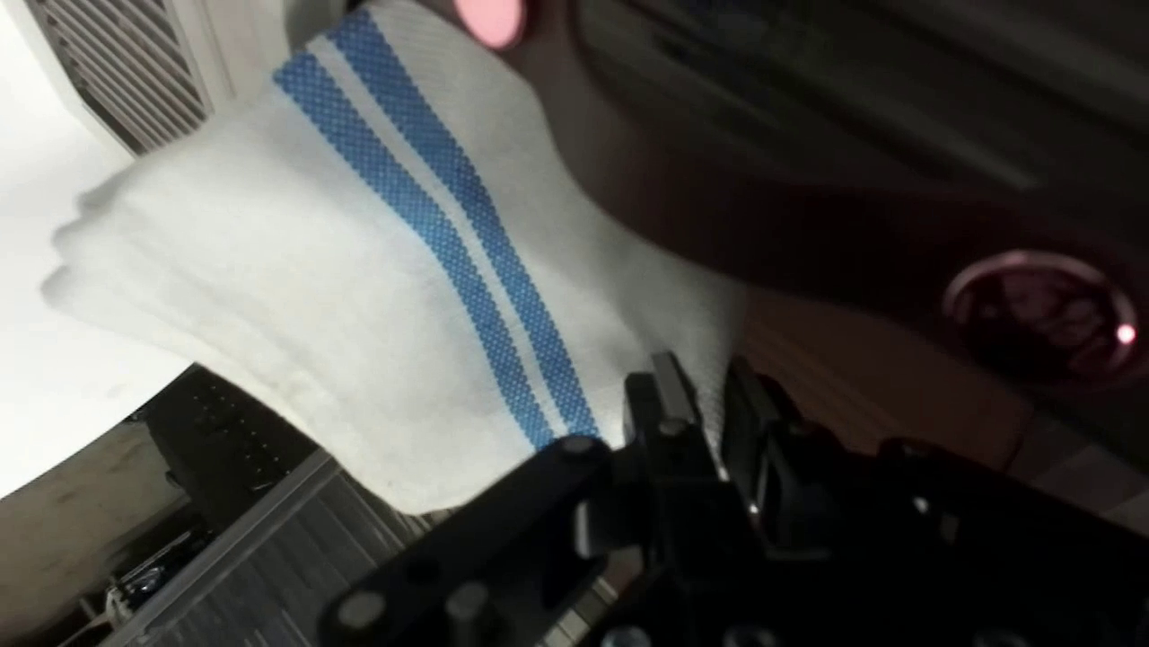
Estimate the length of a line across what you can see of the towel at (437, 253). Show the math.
Real size ≈ 11.5 cm
Endpoints: (324, 448), (533, 91)
Apparent size = √((533 - 324)² + (448 - 91)²) = 414 px
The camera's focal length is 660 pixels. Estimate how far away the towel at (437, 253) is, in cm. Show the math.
Distance = focal length × real size / apparent size = 660 × 11.5 / 414 = 18.3 cm
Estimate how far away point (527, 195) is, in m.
0.172
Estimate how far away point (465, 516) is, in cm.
10.1
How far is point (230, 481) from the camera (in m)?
1.696
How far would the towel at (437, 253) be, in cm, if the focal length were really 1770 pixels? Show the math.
Distance = focal length × real size / apparent size = 1770 × 11.5 / 414 = 49.2 cm
